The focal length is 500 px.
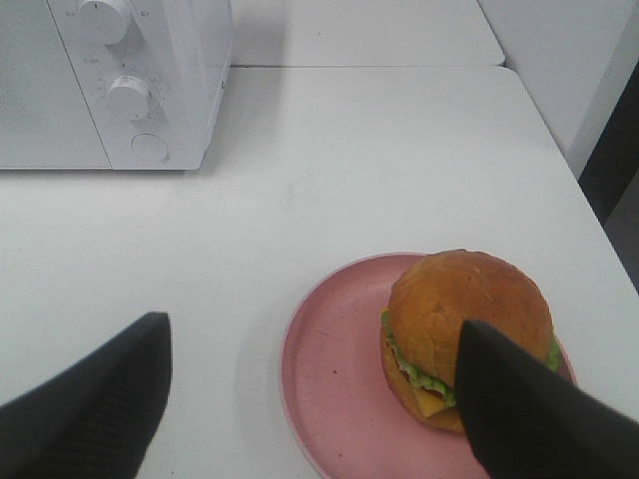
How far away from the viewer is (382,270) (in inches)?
17.13

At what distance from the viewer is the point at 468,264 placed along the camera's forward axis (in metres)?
0.321

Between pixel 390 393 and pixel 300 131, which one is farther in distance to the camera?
pixel 300 131

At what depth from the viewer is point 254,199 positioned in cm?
50.9

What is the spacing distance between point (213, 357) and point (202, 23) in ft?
1.112

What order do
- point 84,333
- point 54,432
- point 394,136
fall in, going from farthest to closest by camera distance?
point 394,136, point 84,333, point 54,432

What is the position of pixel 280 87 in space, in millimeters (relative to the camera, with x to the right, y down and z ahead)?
(-52, -175, 655)

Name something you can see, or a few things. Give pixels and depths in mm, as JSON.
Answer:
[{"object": "pink plate", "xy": [329, 384], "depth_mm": 369}, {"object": "burger", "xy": [461, 300], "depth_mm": 301}]

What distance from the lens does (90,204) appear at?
0.507 metres

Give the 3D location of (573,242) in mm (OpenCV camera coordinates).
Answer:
(234, 20, 464)

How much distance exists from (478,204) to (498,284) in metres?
0.210

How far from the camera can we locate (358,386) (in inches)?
14.44

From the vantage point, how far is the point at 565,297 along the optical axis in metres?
0.421

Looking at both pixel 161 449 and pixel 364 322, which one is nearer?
pixel 161 449

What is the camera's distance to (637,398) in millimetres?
360

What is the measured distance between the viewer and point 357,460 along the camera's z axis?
331 mm

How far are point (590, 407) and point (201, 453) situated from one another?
308 mm

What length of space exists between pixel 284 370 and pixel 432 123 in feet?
1.184
